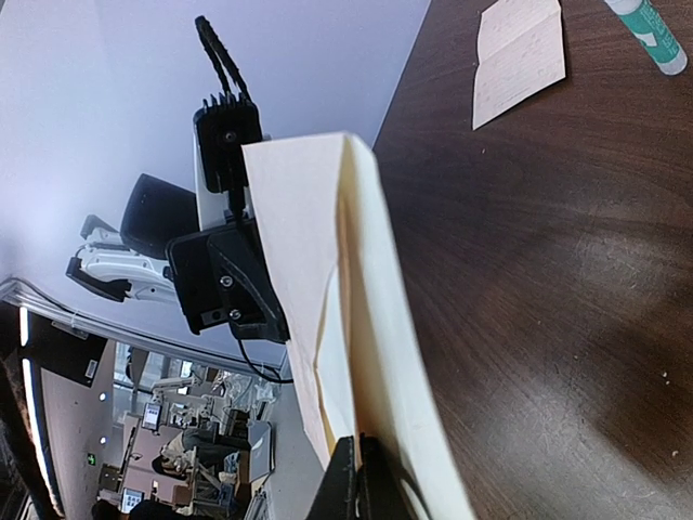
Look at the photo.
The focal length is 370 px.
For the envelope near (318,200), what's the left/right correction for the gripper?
Left 0.010 m.

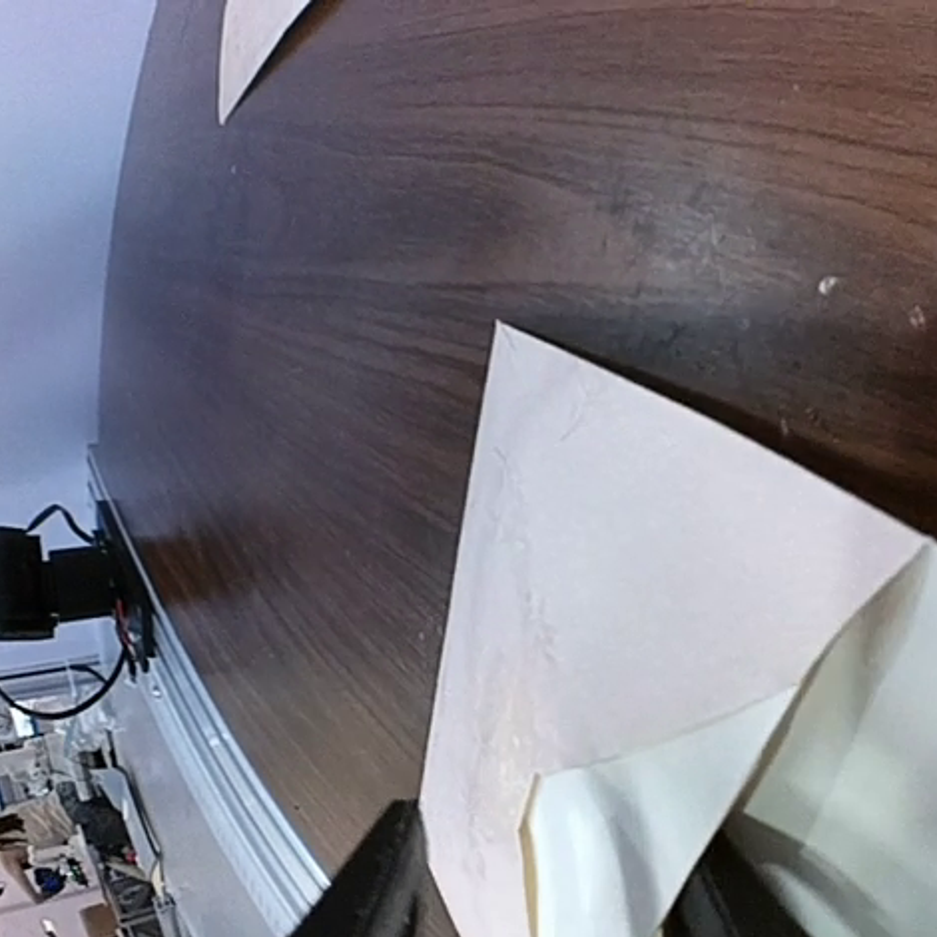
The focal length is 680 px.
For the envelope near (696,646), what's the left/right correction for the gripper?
Right 0.025 m.

